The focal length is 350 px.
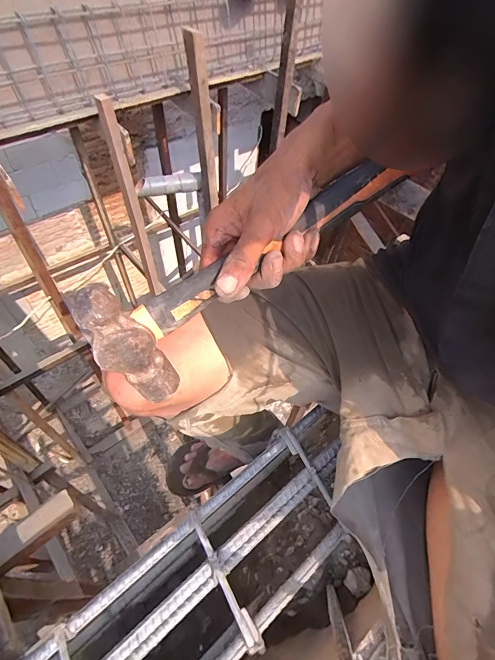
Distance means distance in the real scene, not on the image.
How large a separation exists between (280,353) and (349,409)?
0.095m

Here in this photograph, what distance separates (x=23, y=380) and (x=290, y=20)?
2.376 metres

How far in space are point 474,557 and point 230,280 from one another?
29.0 centimetres

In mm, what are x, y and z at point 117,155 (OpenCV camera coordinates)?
(-572, -769, 1536)

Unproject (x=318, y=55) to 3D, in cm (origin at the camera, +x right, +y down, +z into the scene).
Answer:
(44.1, -170.5, 217.1)

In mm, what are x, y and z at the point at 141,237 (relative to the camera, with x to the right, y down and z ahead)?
(-646, -565, 2131)

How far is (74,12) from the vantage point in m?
1.469

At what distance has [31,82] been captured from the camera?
4.714 feet

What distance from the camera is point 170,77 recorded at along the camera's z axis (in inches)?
68.59

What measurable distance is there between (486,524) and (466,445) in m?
0.064

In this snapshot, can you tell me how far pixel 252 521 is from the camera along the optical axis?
39.9 cm

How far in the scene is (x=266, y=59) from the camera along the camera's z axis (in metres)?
2.040

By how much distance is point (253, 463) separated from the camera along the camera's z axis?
0.439m

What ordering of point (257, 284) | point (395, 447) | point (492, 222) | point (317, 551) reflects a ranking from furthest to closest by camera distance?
point (317, 551) → point (395, 447) → point (257, 284) → point (492, 222)

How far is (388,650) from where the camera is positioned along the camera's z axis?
0.294 metres

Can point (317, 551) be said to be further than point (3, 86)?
No

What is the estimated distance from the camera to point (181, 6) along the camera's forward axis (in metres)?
1.656

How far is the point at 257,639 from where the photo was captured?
1.113ft

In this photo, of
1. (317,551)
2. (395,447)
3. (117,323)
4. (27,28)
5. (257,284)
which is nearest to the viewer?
(117,323)

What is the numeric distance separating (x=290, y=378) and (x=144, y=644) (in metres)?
0.298

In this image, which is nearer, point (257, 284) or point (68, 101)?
point (257, 284)

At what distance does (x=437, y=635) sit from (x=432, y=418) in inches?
6.87

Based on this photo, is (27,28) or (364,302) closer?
(364,302)
